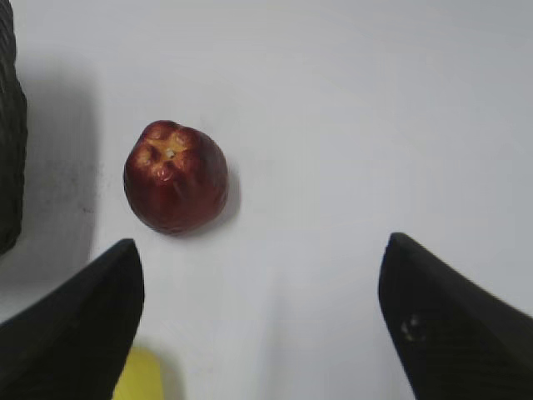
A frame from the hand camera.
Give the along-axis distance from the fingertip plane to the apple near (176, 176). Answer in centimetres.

approximately 10.4 cm

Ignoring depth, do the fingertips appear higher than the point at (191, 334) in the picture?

yes

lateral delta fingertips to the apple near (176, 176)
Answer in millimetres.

46 mm left

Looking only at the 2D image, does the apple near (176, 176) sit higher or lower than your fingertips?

higher

